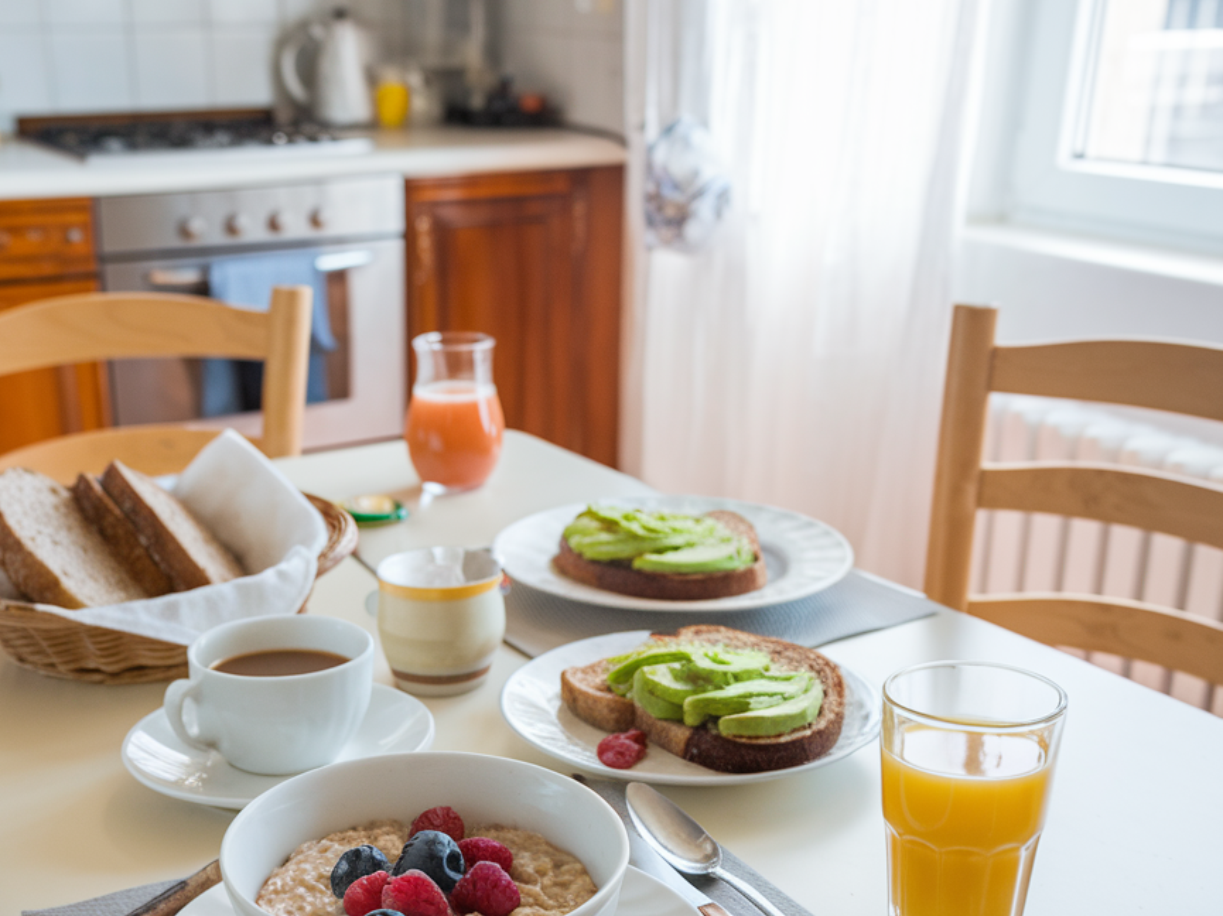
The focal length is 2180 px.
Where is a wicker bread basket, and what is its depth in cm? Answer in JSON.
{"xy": [81, 641], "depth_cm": 127.0}
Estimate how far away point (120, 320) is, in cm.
183.0
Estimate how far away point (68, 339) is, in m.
1.81
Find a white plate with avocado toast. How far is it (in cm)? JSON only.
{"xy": [659, 765], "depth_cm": 118.3}
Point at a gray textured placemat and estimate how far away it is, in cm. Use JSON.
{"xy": [768, 621], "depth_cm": 139.7}
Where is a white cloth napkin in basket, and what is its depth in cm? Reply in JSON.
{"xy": [233, 520], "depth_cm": 142.9}
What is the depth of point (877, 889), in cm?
109.5
